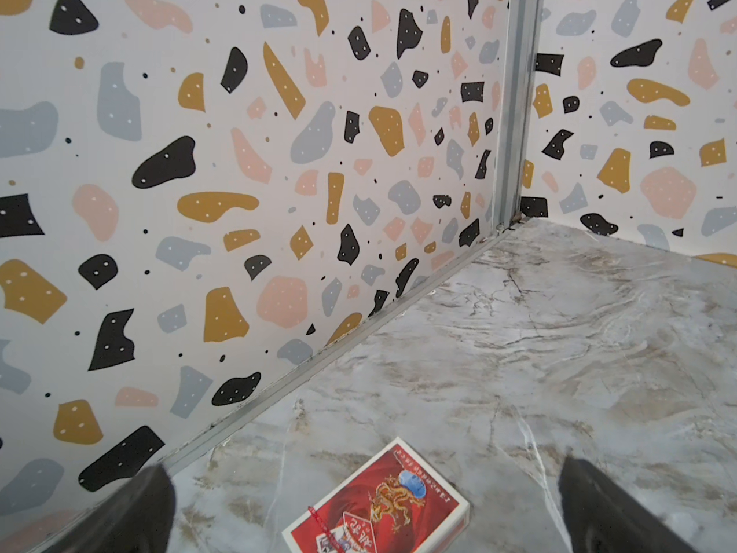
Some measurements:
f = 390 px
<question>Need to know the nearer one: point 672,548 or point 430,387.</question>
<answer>Going with point 672,548.</answer>
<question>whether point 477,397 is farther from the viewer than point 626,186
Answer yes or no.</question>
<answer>No</answer>
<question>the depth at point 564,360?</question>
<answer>Approximately 33.7 centimeters.</answer>
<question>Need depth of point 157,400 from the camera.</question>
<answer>That's 32.5 centimeters.</answer>
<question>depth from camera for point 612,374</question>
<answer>Around 32.0 centimeters.</answer>
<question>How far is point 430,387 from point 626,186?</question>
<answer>Around 40.6 centimeters, point to point.</answer>
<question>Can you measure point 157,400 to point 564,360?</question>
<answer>My estimate is 34.3 centimeters.</answer>
